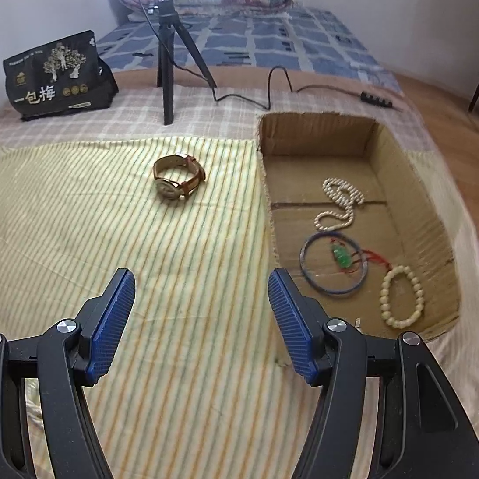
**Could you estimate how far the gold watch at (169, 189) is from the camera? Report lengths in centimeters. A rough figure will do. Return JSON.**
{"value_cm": 30}

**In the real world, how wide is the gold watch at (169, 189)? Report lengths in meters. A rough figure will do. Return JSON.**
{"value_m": 0.06}

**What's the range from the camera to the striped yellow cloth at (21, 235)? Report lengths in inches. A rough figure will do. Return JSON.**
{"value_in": 11}

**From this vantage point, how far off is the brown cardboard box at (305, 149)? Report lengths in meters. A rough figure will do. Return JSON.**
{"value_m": 0.32}

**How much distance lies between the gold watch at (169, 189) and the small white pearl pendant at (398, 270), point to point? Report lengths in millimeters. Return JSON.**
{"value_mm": 262}

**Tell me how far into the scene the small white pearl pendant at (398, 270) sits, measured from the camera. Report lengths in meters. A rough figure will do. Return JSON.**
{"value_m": 0.21}

